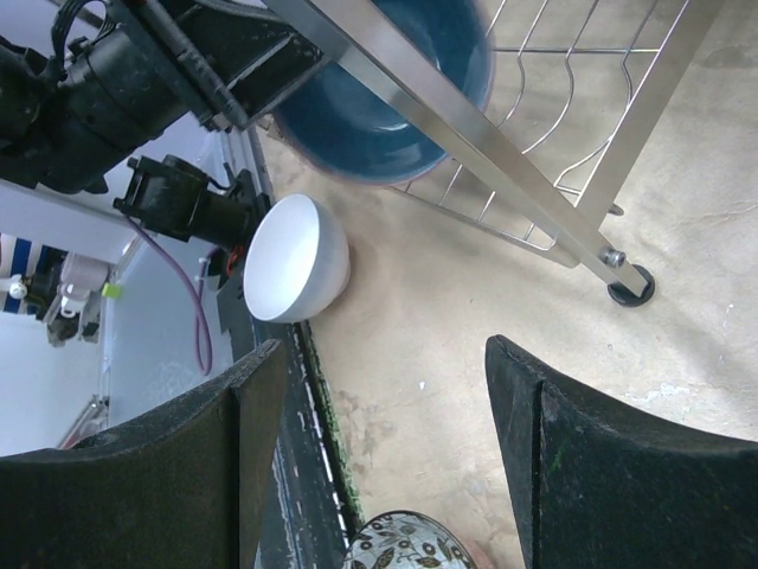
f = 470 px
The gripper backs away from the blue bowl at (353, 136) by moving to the right.
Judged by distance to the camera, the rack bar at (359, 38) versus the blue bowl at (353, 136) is closer.
